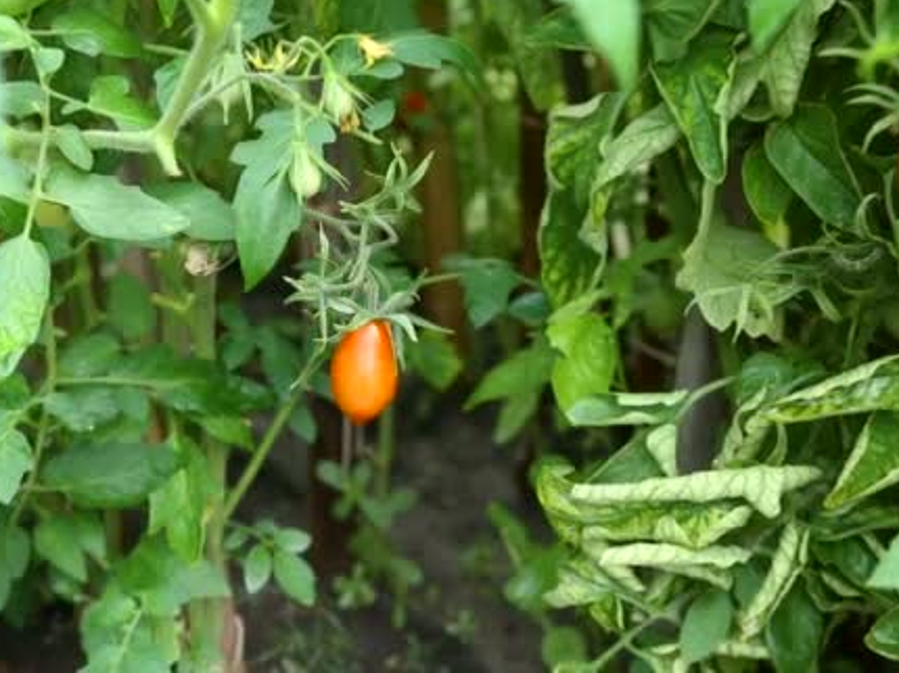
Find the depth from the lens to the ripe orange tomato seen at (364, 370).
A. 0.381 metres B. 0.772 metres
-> B
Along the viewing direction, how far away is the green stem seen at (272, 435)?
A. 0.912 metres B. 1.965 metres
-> A
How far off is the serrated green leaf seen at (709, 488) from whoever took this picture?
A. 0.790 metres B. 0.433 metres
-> A
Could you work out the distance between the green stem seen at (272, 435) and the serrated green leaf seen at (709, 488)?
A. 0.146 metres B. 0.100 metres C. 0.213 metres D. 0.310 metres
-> C
